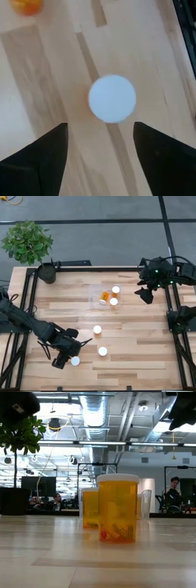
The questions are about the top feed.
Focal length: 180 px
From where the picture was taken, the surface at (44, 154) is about 0.065 m away.
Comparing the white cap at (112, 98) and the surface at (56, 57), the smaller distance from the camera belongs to the white cap at (112, 98).
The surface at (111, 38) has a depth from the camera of 0.234 m.
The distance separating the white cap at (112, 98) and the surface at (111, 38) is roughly 0.103 m.
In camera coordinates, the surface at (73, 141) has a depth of 0.226 m.
